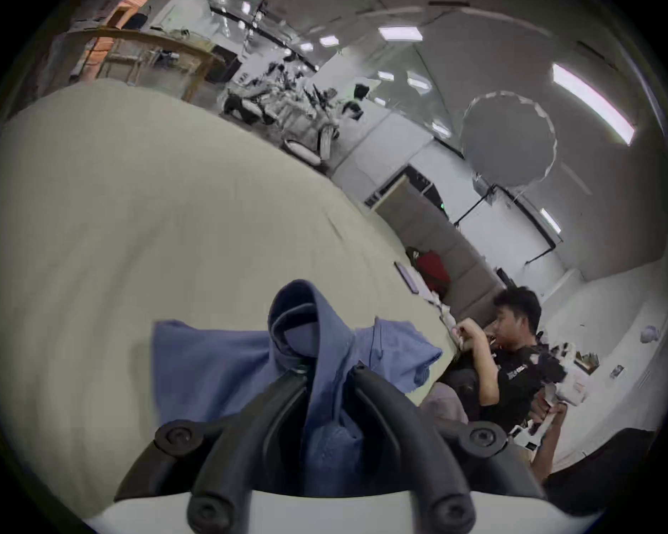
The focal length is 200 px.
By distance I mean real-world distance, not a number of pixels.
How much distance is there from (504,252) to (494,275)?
23.009 feet

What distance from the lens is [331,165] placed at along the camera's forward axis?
348.0 centimetres

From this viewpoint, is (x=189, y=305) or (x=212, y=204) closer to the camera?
(x=189, y=305)

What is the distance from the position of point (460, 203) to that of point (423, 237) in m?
6.667

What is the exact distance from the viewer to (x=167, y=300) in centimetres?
14.7

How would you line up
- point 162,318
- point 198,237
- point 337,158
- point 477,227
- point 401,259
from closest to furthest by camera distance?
point 162,318
point 198,237
point 401,259
point 337,158
point 477,227

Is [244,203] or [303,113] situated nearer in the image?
[244,203]

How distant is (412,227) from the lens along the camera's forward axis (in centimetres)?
125.6

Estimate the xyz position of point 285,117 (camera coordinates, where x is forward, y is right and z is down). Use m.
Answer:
(3.496, -1.028, -3.221)

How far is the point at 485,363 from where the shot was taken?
516 mm

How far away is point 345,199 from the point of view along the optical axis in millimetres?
1051

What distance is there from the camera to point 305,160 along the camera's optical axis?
230.0cm

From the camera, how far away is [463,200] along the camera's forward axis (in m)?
6.054

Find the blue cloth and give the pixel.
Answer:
(212,365)

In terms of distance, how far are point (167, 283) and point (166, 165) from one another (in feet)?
0.868

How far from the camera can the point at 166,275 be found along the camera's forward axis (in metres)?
0.161

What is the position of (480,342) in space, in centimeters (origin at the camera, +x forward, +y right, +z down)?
(59.4, 55.0, 28.2)

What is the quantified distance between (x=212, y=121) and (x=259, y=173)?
1.366 feet
